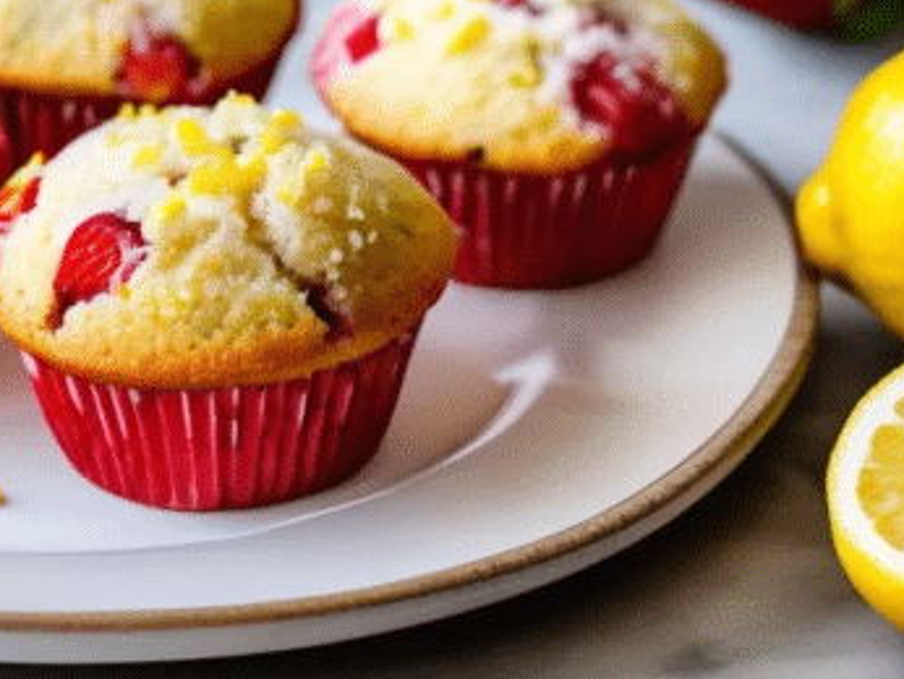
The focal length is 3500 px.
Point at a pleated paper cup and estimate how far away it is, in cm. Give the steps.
Location: (226, 429)
Edge pixels: (58, 440), (393, 413)
Size in pixels = sqrt((393 - 58)**2 + (440 - 413)**2) = 336 px
True size ~ 4.9 cm
Depth = focal length * true size / size in pixels = 3500 * 4.9 / 336 = 51.0 cm
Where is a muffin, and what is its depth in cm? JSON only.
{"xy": [215, 299], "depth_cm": 50.3}
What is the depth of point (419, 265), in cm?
51.7
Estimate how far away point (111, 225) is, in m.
0.51
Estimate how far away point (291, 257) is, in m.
0.51
